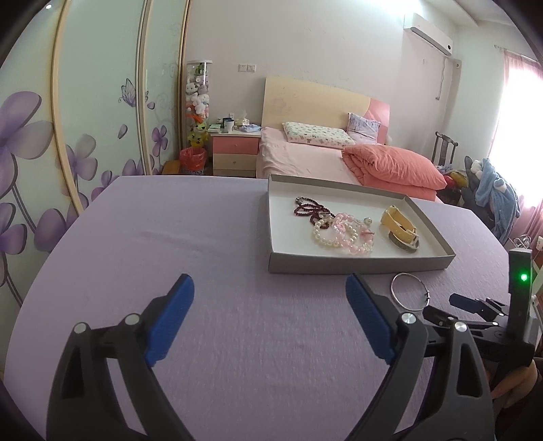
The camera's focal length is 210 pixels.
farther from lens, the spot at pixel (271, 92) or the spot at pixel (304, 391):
the spot at pixel (271, 92)
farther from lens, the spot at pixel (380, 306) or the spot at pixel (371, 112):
the spot at pixel (371, 112)
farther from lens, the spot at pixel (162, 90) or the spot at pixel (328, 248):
the spot at pixel (162, 90)
